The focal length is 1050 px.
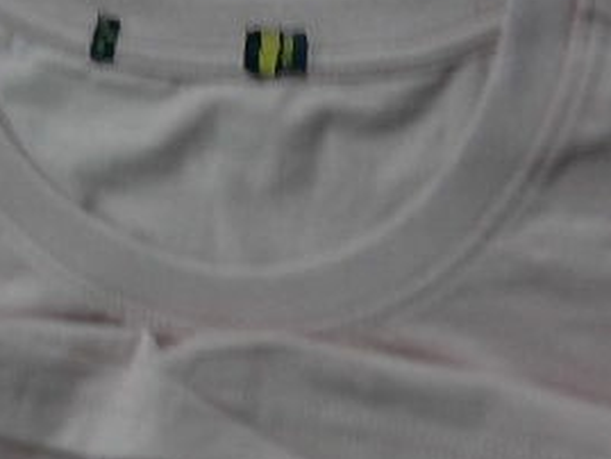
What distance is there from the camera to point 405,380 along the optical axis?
27.8cm

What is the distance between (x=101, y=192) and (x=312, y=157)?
2.44 inches

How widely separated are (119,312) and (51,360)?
2.6 centimetres

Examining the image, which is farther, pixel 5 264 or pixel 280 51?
pixel 5 264

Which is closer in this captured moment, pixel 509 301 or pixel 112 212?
pixel 509 301

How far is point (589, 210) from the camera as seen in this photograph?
0.267 metres

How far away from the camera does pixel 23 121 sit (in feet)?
0.983

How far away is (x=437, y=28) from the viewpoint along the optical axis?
27.3 cm

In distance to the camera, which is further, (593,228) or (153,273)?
(153,273)

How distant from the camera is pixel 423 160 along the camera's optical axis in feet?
0.903

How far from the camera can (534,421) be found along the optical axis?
0.885 ft

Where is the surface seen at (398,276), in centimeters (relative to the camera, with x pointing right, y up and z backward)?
(2.4, -1.2, -27.8)

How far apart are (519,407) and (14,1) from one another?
7.06 inches

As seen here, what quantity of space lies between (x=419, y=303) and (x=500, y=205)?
0.033m

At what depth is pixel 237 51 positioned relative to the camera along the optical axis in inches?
11.20

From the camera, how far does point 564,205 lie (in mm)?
269

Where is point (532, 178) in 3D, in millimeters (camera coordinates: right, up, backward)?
(56, 13, -270)

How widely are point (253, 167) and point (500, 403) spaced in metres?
0.088

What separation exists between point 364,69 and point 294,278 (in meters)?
0.059

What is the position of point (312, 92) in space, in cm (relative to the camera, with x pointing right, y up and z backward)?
(0.2, 3.7, -28.1)

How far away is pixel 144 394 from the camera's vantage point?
0.965ft
